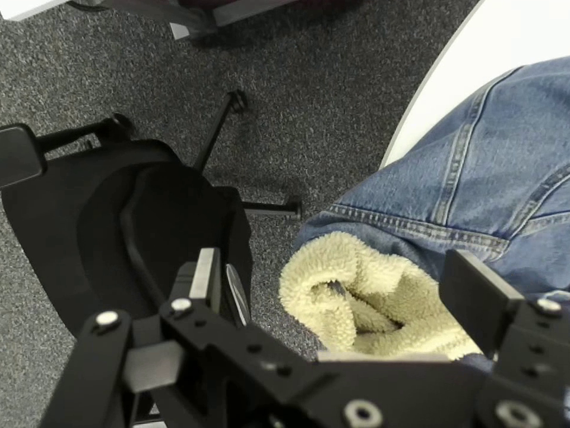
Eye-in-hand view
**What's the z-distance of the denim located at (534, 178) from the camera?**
39.5 centimeters

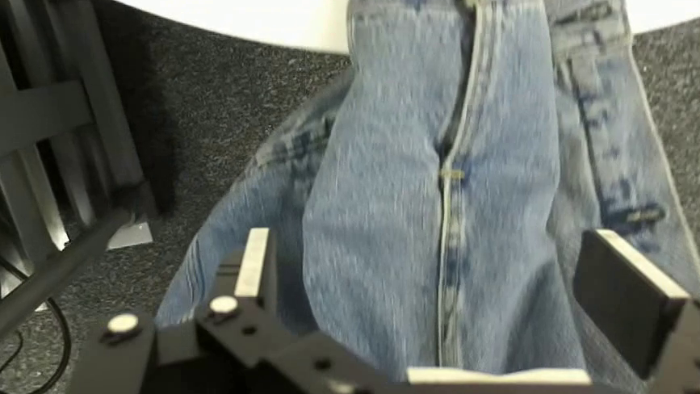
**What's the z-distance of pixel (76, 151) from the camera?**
103.9 centimeters

